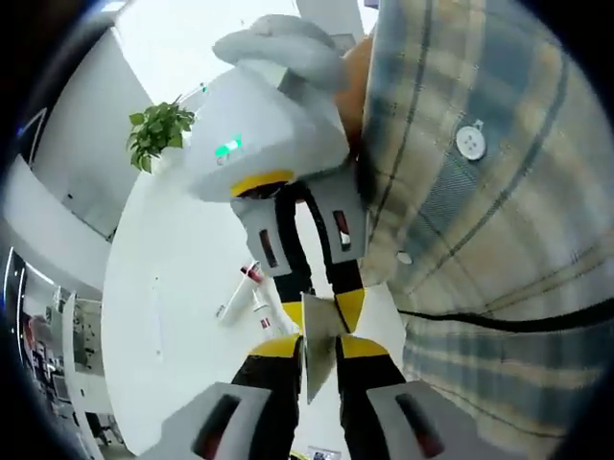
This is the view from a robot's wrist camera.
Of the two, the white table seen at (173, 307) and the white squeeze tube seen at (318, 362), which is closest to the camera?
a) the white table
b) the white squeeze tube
b

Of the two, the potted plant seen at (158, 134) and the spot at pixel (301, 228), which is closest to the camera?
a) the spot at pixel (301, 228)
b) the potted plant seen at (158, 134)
a

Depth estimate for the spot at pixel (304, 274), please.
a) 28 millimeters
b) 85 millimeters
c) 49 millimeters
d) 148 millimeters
d

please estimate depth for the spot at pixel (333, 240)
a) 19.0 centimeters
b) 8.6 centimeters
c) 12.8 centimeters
c

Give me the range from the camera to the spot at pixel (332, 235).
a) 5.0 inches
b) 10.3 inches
a

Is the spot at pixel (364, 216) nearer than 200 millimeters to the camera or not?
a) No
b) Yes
b

